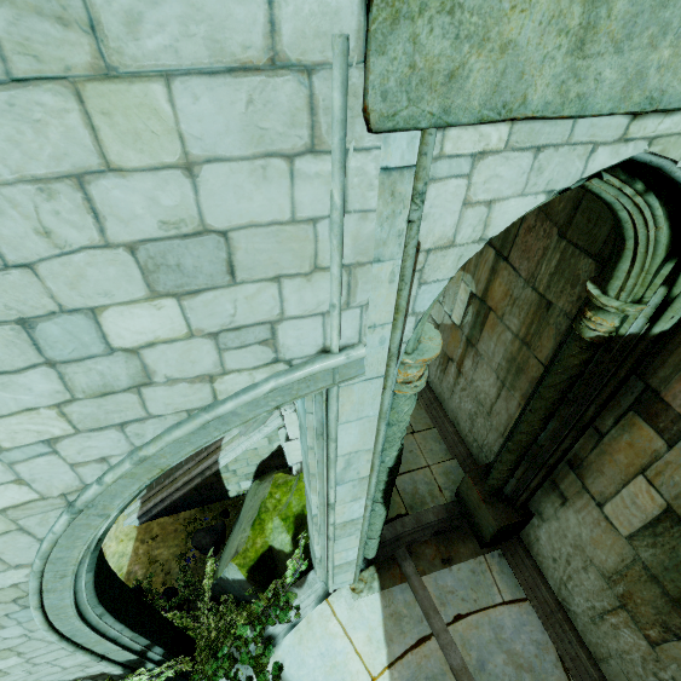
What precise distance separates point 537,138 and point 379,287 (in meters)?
1.08

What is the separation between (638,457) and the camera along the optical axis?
4465mm

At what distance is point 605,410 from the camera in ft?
15.6

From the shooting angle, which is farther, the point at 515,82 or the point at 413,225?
the point at 413,225

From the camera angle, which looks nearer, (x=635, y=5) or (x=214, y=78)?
(x=214, y=78)

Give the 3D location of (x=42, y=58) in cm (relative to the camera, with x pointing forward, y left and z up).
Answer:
(116, 93, 88)

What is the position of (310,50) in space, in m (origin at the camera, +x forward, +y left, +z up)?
(1.37, 0.11, 1.06)

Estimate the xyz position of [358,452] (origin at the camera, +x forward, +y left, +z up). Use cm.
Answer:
(357, -16, -102)

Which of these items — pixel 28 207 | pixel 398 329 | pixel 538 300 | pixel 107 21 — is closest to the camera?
pixel 107 21

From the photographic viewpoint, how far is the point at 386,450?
14.1ft

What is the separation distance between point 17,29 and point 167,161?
521mm

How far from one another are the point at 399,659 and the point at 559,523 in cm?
314

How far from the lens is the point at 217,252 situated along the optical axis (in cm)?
179

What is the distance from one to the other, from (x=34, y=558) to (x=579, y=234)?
6.22 metres

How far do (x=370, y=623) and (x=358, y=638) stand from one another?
0.27m

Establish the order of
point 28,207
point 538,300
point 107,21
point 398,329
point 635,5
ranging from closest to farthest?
point 107,21 < point 28,207 < point 635,5 < point 398,329 < point 538,300

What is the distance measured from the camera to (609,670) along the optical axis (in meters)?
5.62

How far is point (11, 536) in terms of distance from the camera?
2.82 m

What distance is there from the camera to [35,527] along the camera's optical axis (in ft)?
9.34

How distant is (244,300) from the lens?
202cm

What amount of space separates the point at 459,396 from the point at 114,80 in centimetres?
780

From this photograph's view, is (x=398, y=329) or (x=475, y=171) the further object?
(x=398, y=329)

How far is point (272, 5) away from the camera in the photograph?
1.24 meters
